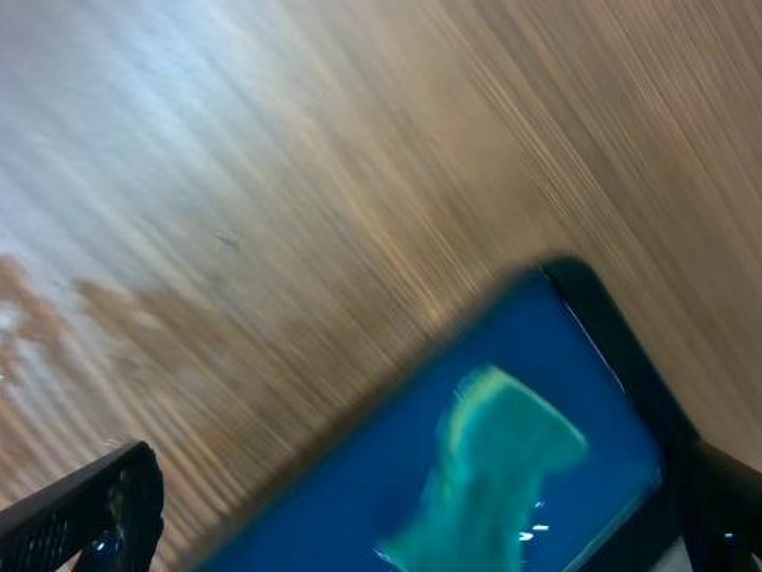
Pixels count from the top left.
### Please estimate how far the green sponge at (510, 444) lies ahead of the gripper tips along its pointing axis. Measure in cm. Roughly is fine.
13 cm.

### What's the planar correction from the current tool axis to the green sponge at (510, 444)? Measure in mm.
Right: 48 mm; down: 115 mm.

